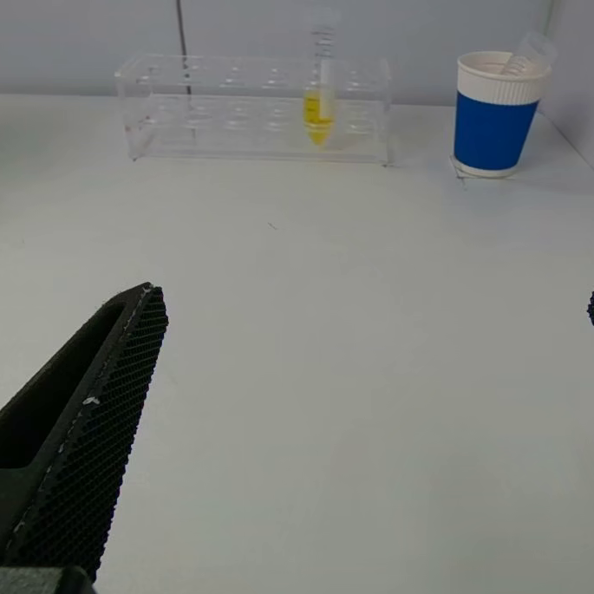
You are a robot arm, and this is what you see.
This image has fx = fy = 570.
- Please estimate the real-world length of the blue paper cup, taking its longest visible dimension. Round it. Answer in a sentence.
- A ruler laid along the blue paper cup would read about 11 cm.
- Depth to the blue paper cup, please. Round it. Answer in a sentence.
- The distance between the camera and the blue paper cup comes out to 45 cm.
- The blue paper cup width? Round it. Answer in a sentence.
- The real-world width of the blue paper cup is close to 6 cm.
